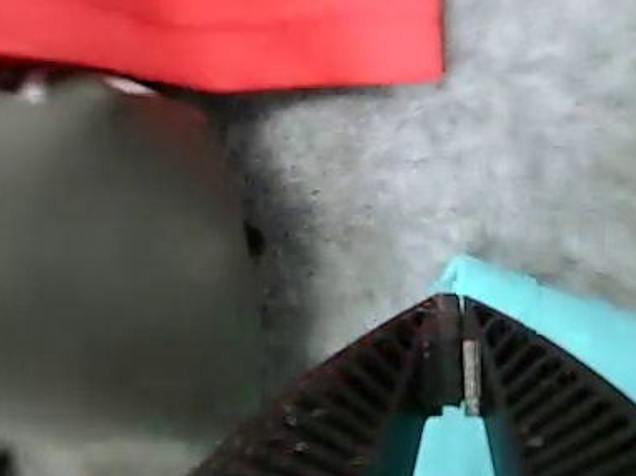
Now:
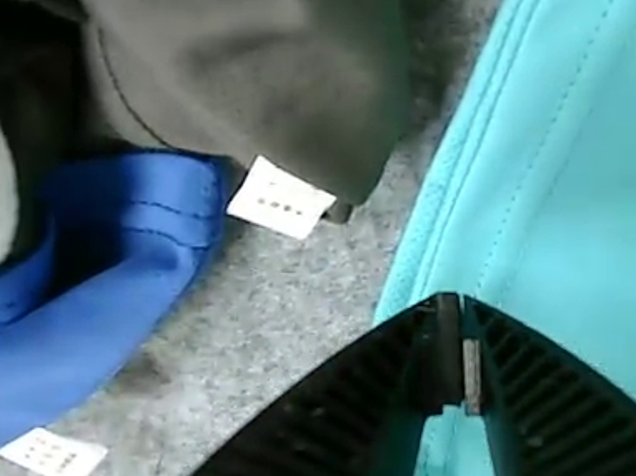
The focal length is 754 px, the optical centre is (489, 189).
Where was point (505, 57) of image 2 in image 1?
hidden
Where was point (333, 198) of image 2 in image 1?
out of view
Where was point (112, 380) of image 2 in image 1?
out of view
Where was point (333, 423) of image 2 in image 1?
on the gripper
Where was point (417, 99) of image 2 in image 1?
hidden
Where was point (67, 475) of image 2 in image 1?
out of view
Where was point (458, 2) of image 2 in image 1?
hidden
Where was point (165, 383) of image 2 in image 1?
out of view
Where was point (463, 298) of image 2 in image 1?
on the gripper
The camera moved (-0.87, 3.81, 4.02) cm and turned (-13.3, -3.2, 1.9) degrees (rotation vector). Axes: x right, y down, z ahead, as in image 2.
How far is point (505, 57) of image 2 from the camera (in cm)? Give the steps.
Match in image 1: hidden, so can't triangulate
Estimated depth: about 13.5 cm
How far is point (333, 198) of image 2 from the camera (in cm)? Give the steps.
Match in image 1: out of view, so can't triangulate
Estimated depth: about 12.7 cm
